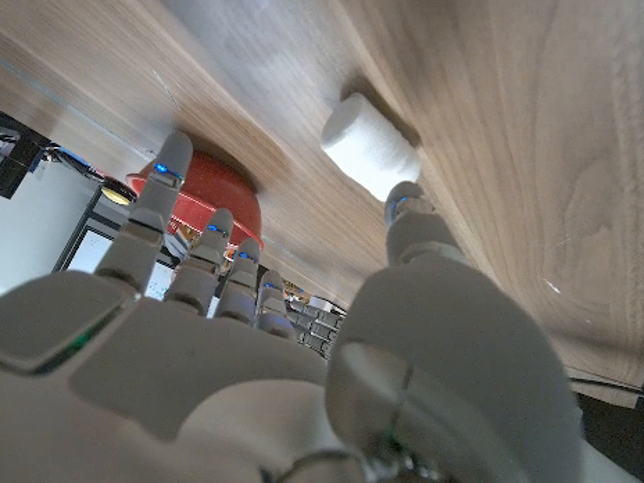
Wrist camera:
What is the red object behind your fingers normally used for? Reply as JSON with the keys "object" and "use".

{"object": "bowl", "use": "holding food or other small items"}

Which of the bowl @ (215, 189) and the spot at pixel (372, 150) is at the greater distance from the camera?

The bowl @ (215, 189)

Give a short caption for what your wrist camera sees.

Robot hand over a wooden tabletop

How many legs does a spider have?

Eight legs

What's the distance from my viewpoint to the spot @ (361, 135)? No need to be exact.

16 cm

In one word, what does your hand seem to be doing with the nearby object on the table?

Reaching

